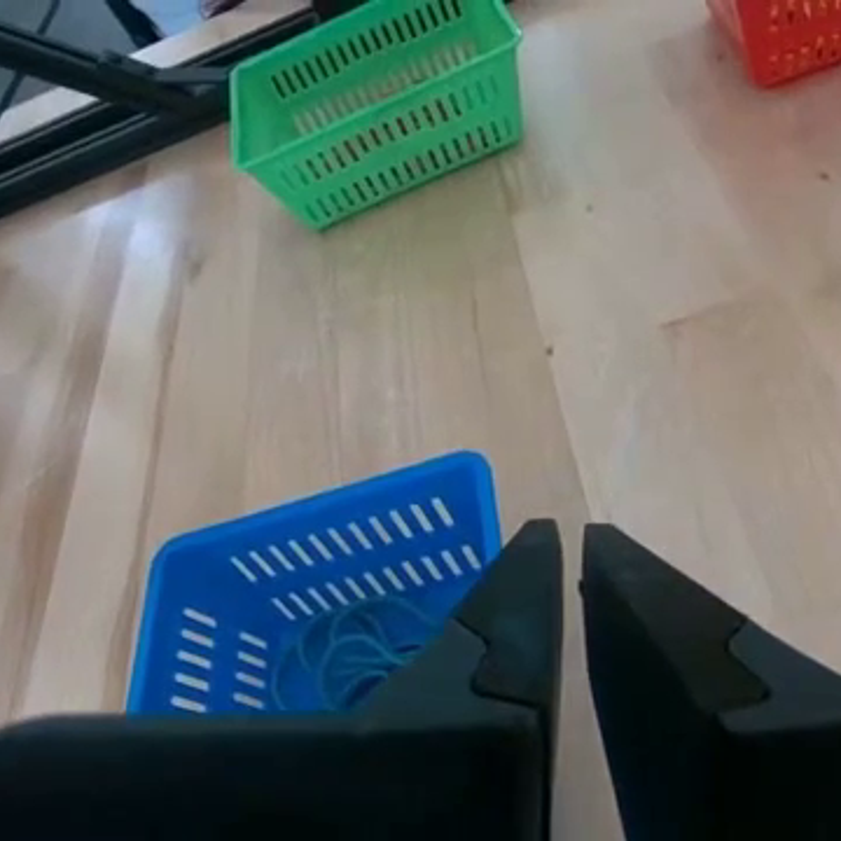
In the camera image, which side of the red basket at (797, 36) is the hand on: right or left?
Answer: left
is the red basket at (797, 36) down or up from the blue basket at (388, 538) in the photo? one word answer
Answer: up
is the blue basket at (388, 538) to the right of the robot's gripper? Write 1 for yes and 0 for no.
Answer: 0
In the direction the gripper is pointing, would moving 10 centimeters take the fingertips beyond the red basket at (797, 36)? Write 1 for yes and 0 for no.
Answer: 0
